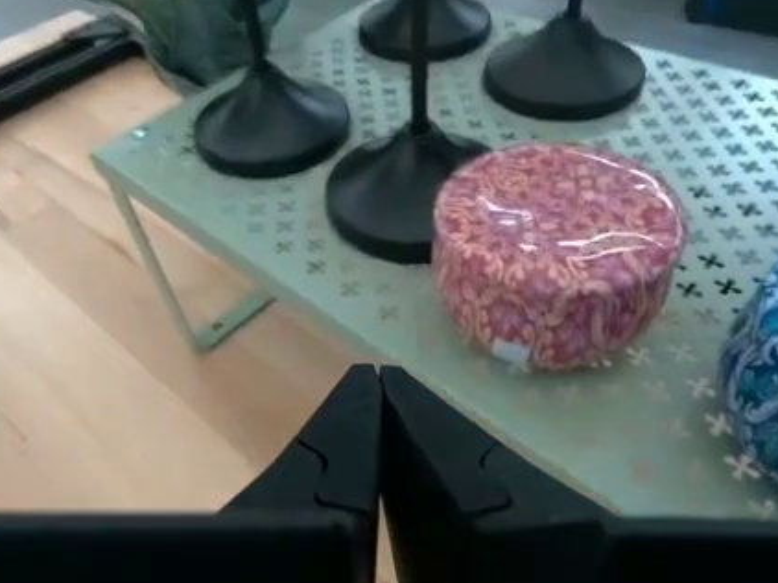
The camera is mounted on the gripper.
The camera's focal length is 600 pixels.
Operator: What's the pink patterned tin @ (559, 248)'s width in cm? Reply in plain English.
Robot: Approximately 5.9 cm.
